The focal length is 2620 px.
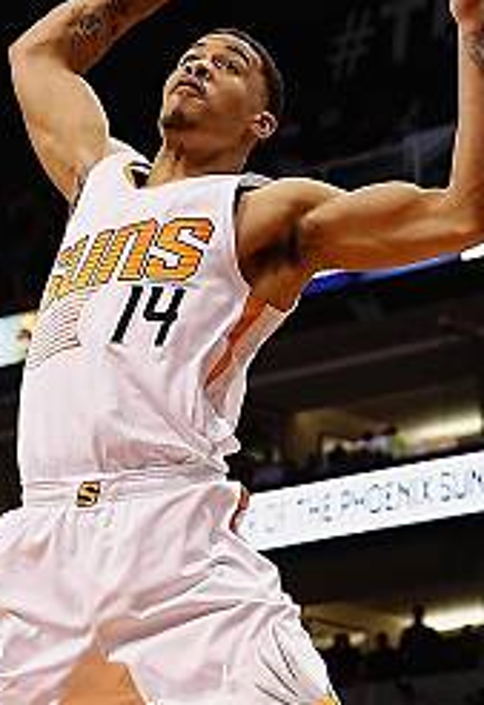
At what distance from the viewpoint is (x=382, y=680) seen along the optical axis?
2008 cm

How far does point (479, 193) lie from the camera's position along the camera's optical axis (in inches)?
181

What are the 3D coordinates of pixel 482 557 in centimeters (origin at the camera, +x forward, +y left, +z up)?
(2295, -211, -179)

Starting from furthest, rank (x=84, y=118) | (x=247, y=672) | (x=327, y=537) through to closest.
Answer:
(x=327, y=537) → (x=84, y=118) → (x=247, y=672)

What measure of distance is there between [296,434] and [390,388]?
3.87 feet

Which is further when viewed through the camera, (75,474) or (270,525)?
(270,525)

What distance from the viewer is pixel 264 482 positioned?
20757mm

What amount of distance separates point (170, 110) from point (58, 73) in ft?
1.43

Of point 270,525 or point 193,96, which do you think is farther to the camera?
point 270,525

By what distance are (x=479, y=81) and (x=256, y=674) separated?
1.11 m

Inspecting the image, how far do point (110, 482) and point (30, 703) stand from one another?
434 millimetres

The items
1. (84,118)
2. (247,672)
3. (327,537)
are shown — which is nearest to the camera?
(247,672)

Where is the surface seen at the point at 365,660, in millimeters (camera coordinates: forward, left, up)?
(20433, -965, -2404)

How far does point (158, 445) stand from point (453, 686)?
1592 cm

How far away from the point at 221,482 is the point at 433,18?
16.8 m

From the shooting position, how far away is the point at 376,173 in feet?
62.8

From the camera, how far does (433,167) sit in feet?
60.7

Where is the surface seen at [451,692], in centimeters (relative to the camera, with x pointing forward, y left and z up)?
(2047, -164, -265)

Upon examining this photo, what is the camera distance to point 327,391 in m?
23.3

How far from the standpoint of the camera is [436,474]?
1973cm

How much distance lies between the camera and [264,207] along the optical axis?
196 inches

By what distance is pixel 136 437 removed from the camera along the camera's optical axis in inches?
191

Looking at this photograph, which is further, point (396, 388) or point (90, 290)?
point (396, 388)
